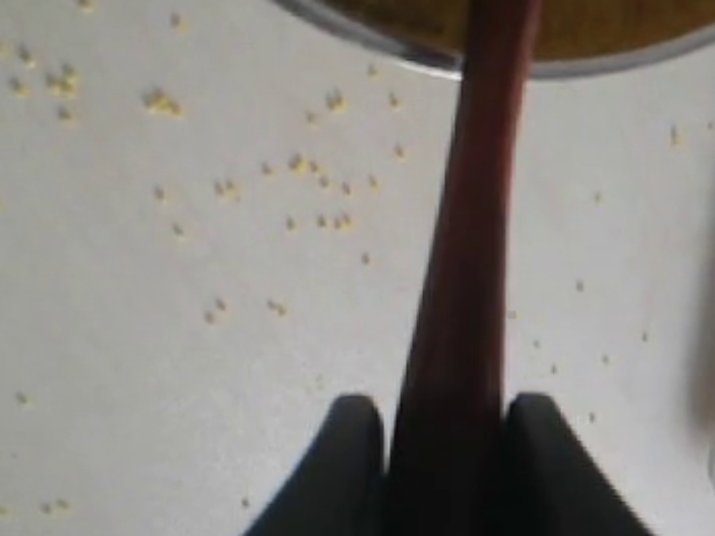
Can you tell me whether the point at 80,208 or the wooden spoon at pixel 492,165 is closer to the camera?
wooden spoon at pixel 492,165
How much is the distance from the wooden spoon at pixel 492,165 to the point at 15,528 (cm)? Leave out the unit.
15.4
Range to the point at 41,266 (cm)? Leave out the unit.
18.6
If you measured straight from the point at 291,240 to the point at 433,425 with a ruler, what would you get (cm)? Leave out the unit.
10.4
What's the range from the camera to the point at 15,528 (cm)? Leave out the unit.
21.7
